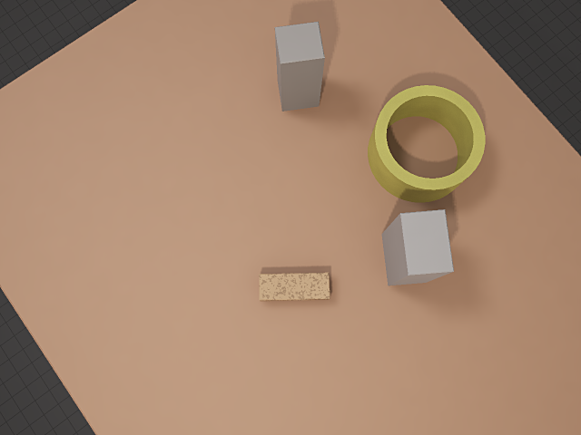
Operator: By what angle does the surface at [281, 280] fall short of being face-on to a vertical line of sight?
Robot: 0°.
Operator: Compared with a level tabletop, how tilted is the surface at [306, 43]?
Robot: 0°.
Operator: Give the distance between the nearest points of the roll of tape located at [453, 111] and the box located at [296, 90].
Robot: 0.057 metres.
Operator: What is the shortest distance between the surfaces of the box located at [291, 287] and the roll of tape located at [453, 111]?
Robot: 0.096 metres.
